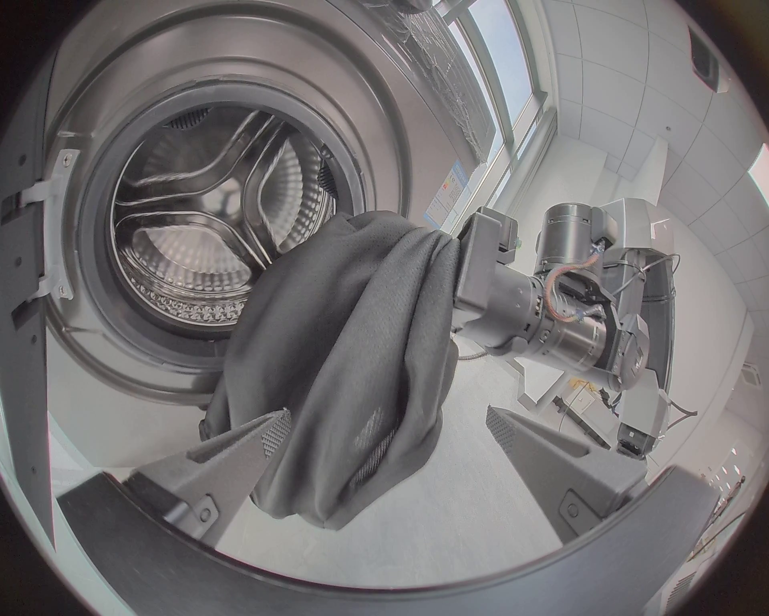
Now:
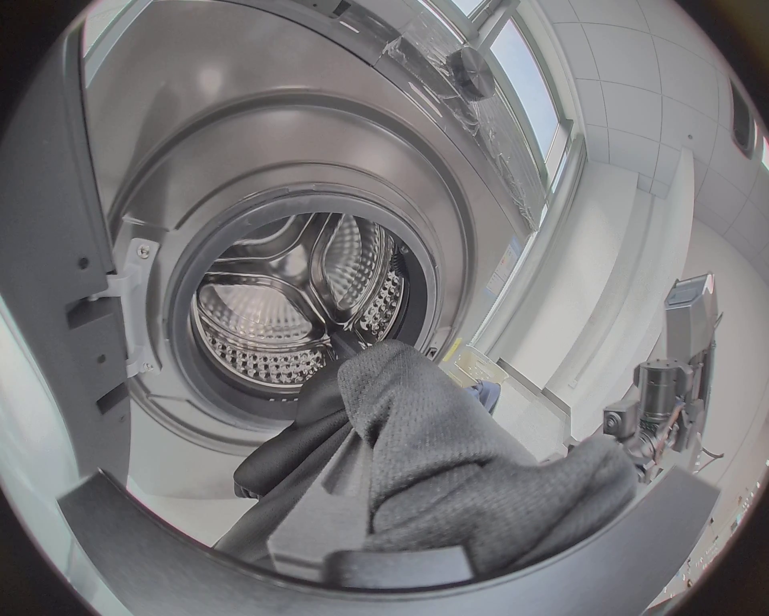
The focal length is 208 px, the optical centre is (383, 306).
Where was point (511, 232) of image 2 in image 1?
[454, 157]
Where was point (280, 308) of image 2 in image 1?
[214, 252]
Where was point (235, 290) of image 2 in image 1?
[167, 233]
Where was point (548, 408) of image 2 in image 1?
[503, 368]
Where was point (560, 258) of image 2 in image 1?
[519, 223]
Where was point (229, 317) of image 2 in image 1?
[165, 267]
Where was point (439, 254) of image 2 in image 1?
[366, 162]
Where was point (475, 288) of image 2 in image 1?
[412, 210]
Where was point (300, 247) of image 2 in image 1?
[235, 181]
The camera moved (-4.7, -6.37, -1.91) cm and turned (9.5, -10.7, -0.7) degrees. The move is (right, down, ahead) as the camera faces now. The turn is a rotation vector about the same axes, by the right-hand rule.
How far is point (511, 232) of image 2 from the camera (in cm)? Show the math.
Match in image 1: (454, 157)
Lens distortion: too large to triangulate
Estimated depth ≈ 29.8 cm
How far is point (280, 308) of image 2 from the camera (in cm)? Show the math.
Match in image 1: (214, 252)
Lens distortion: too large to triangulate
Estimated depth ≈ 48.0 cm
